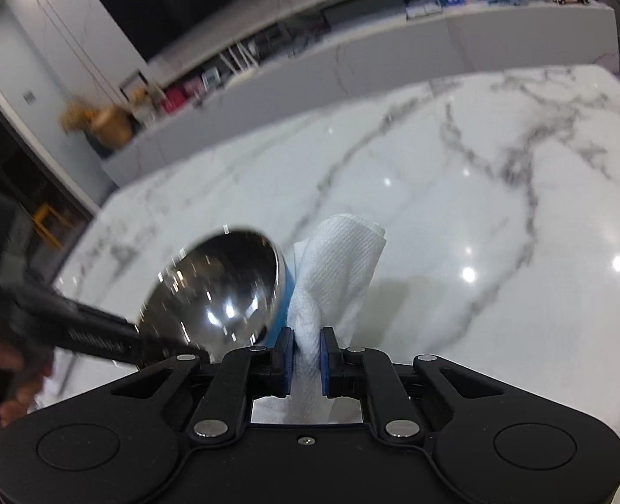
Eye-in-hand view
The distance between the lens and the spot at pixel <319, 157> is 15.8 inches.
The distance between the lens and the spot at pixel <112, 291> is 17.8 inches.
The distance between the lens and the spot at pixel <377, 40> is 44.6 inches.
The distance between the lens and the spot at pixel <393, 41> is 43.9 inches.
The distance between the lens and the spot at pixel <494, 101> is 12.7 inches.
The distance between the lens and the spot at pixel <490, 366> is 6.5 inches.
